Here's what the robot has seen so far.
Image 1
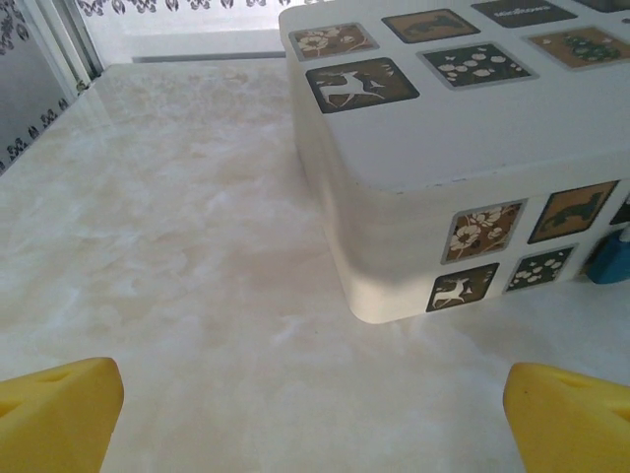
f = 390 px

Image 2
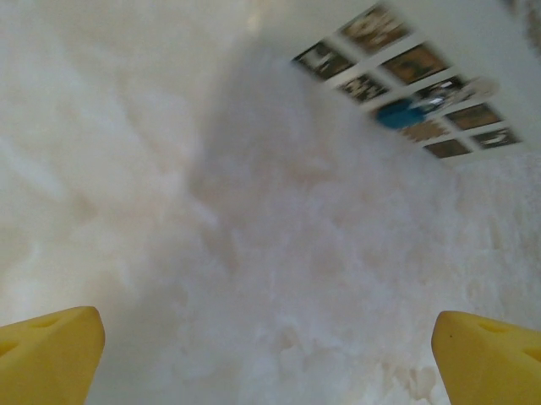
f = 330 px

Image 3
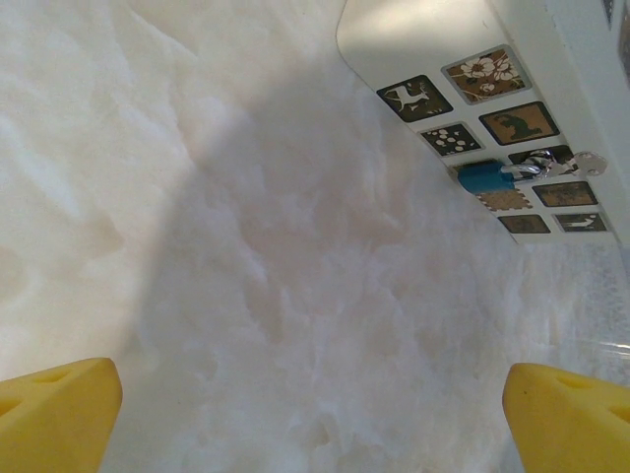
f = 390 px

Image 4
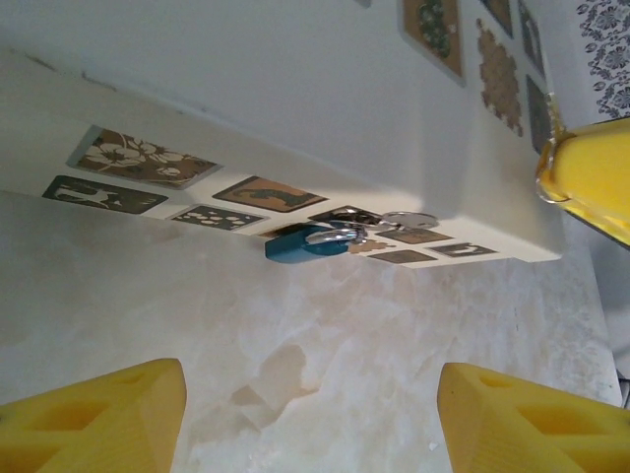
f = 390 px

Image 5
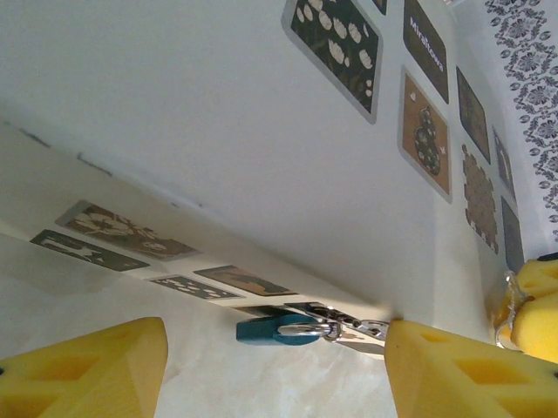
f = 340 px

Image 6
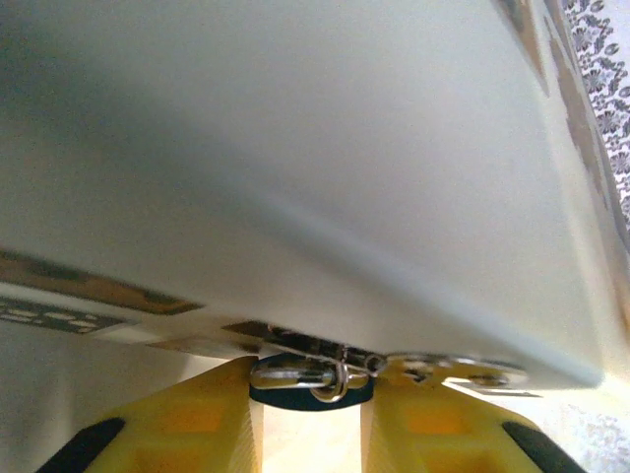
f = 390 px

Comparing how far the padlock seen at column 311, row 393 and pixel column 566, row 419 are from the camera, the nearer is the padlock seen at column 311, row 393.
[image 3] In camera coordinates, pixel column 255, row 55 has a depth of 14.9 centimeters.
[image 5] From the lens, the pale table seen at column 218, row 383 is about 13.9 centimeters away.
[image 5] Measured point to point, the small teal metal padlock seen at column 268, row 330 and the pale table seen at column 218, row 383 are 3.6 centimeters apart.
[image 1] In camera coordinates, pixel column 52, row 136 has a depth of 31.7 centimeters.
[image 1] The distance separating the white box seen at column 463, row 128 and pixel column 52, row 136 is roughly 32.6 centimeters.
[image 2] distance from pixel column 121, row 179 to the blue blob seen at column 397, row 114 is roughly 18.2 centimeters
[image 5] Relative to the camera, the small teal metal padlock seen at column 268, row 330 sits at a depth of 12.6 centimeters.
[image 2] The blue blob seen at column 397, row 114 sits 22.7 centimeters from the camera.
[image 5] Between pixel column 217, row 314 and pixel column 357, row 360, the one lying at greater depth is pixel column 357, row 360.
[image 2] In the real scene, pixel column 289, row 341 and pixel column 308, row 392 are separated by 3.3 centimeters, point to point.
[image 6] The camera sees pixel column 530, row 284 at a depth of 6.0 centimeters.
